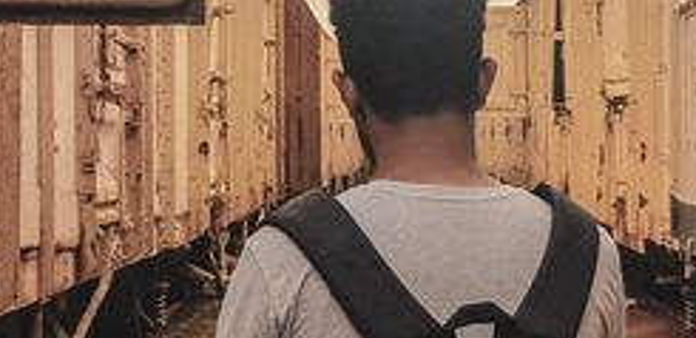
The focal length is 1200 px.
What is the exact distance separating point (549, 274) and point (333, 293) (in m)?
0.27

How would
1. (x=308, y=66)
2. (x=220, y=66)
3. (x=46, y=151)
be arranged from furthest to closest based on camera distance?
1. (x=308, y=66)
2. (x=220, y=66)
3. (x=46, y=151)

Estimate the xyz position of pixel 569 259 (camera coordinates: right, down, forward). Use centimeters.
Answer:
(28, 11, 151)

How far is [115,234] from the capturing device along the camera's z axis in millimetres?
7221

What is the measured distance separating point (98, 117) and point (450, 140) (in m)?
5.36

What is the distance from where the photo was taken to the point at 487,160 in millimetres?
24065

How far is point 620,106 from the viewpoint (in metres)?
10.8

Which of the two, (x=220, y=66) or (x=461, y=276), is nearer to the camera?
(x=461, y=276)

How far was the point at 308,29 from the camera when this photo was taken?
23148 millimetres

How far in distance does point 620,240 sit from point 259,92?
582 cm

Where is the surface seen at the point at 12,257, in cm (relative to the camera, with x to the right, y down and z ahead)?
(-150, 39, 543)

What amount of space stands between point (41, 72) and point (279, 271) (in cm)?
455

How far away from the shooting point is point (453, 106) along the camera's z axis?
64.0 inches

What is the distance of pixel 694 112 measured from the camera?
24.2 ft

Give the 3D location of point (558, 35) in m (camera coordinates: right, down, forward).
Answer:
(3.10, -1.97, 17.52)

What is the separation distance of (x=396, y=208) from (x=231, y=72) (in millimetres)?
10731

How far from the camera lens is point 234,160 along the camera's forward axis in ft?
41.0

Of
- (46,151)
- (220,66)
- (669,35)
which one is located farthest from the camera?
(220,66)

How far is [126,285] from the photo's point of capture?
9383 millimetres

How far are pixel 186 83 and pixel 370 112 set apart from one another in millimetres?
8053

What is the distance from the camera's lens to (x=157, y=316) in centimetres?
1019

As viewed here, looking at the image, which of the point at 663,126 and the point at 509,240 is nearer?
the point at 509,240
